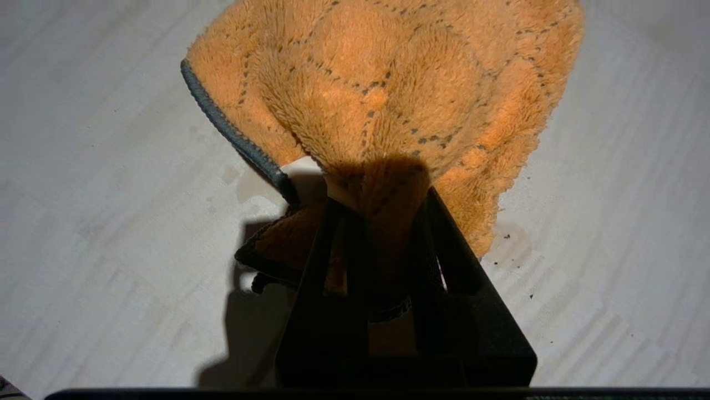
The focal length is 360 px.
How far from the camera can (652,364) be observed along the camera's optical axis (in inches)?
7.44

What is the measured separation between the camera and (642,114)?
0.199 metres

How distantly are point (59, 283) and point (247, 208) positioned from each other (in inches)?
4.06

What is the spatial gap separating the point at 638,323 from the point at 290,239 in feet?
0.635

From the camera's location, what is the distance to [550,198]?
0.635ft

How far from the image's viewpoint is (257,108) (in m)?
0.137

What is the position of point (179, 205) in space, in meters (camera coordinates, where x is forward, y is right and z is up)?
(0.186, -0.093, -0.002)

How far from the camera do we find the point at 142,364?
179mm

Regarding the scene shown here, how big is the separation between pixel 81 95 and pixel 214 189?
90 millimetres

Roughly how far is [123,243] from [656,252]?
0.937 ft

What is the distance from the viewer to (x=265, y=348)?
0.180 metres

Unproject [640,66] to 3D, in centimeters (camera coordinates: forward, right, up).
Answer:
(20.1, 16.2, 7.7)

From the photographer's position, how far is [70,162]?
187 mm

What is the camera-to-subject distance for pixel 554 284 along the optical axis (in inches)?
7.48

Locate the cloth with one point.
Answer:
(389, 94)
